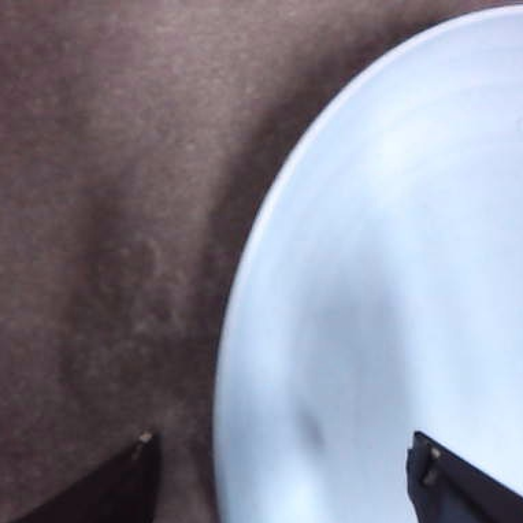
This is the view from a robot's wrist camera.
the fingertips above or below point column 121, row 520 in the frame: Above
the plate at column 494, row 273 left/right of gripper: Right
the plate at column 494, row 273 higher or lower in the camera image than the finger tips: Higher
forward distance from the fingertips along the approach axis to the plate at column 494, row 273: 48 millimeters
